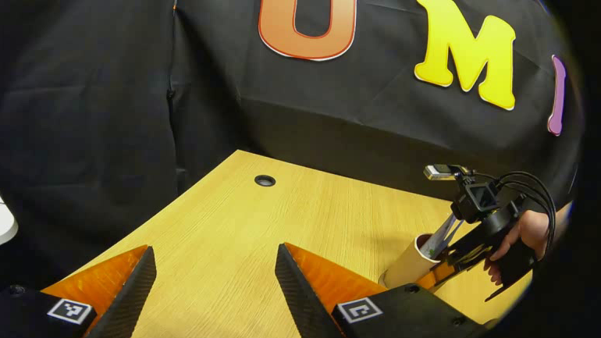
Q1. Is it the cup at (410, 262) or the spot at (253, 23) that's farther from the camera?
A1. The spot at (253, 23)

Q2. So how far away from us is the spot at (321, 185) in this picture, in inches?
A2. 25.2 in

Q3. For the spot at (391, 1) and the spot at (140, 140), which is farther from the camera?
A3. The spot at (140, 140)

Q4. Measure the spot at (321, 185) to the cup at (410, 262), straight line. (Unit: inches)
A4. 13.8 in

Q5. So how far away from us is the spot at (109, 318) in this picture, in inches?
A5. 2.3 in

Q6. distance from camera to the spot at (382, 193), in inches?
A6. 25.7 in

Q7. How far is the spot at (98, 25) from where the picture was taken, in inches?
A7. 14.2 in

Q8. How much distance lies between the spot at (140, 140) and the spot at (391, 1), point to point, in inches?
A8. 33.8 in

